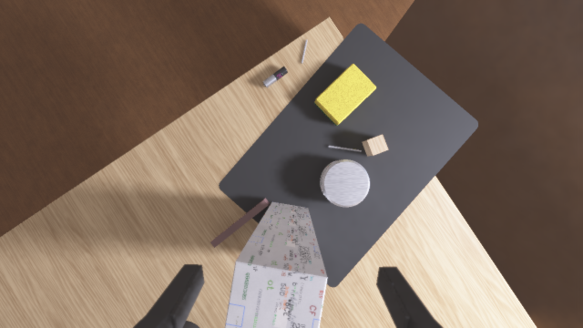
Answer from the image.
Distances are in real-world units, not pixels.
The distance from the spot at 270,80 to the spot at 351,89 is 15.0cm.
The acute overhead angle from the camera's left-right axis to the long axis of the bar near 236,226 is 38°.
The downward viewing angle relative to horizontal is 89°.
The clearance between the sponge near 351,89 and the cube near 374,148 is 5.6cm.
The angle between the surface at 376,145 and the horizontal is 0°.
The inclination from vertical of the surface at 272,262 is 0°.
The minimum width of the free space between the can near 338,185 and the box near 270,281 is 4.0cm.
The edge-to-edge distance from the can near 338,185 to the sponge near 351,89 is 6.6cm.
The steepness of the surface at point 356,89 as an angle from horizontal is 0°.
